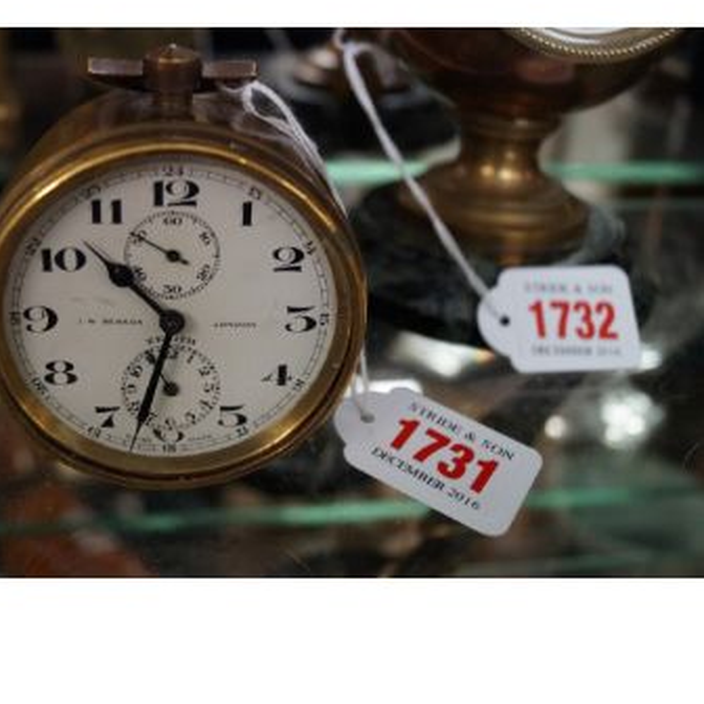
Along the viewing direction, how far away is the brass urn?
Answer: 42.3 cm
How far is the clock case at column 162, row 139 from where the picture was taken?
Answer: 32.8 cm
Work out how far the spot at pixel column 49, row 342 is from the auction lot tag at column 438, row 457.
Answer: 9.5 cm
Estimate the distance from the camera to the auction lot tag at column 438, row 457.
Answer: 37.5 cm
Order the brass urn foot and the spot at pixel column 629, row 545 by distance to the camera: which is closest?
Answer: the spot at pixel column 629, row 545
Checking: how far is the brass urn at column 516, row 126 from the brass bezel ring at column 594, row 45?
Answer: 4.2 cm
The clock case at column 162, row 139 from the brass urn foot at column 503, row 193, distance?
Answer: 13.2 cm
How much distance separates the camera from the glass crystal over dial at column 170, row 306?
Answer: 34.8 cm
